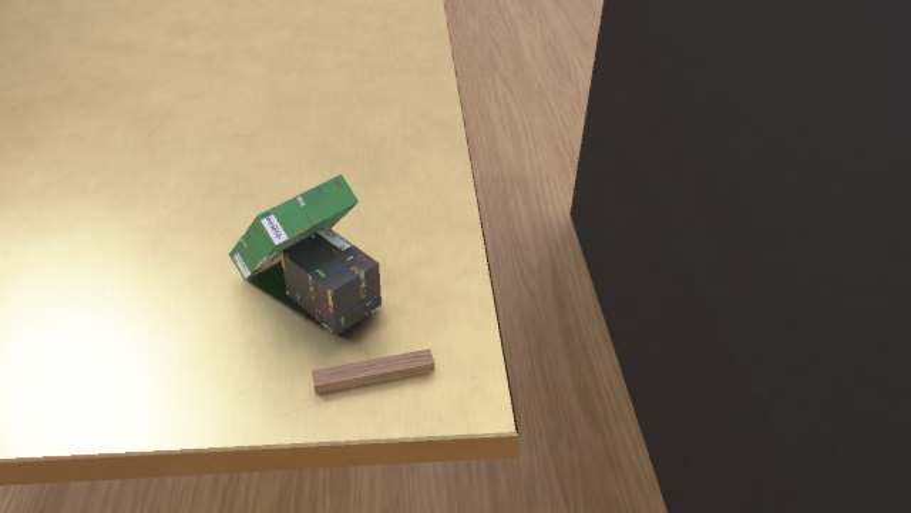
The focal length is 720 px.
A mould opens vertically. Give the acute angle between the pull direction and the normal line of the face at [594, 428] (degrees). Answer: 0
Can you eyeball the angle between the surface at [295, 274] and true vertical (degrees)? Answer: 1
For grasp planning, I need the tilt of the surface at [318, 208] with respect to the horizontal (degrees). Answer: 40
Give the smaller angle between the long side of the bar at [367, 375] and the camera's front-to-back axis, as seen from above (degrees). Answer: 74
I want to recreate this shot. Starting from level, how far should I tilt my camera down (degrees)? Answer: 40
